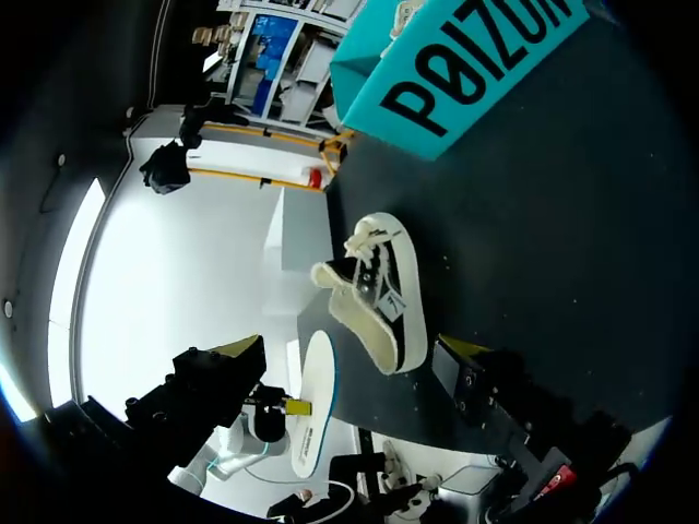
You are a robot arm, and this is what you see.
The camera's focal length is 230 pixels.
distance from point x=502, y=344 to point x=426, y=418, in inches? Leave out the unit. 6.5
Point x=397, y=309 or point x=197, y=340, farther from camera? point x=197, y=340
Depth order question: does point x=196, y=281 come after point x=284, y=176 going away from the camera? no
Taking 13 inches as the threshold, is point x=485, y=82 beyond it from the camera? no
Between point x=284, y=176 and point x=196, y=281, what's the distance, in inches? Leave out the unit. 59.1
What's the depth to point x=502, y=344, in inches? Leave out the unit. 7.6
